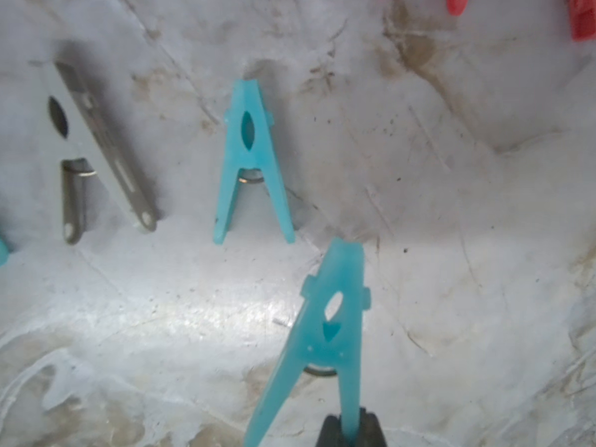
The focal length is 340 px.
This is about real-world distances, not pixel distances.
Prompt: What's the as-the-crow-flies distance from the point at (470, 356) to the point at (125, 258)? Round it.
Response: 0.16 m

Prompt: In terms of depth, which comes first from the camera: the point at (125, 258) or the point at (399, 3)?
Response: The point at (399, 3)

Prompt: Give me the depth of the point at (125, 187). Round it.
Response: 0.13 m

Prompt: Depth reading at the point at (128, 209)? Round it.
Response: 0.13 m

Prompt: Give me the depth of the point at (181, 74). Round it.
Response: 0.13 m

Prompt: The point at (431, 342) — depth? Round it.
Response: 0.16 m

Prompt: Less than 0.1 m from the camera: is that where the point at (470, 356) is?
Response: No

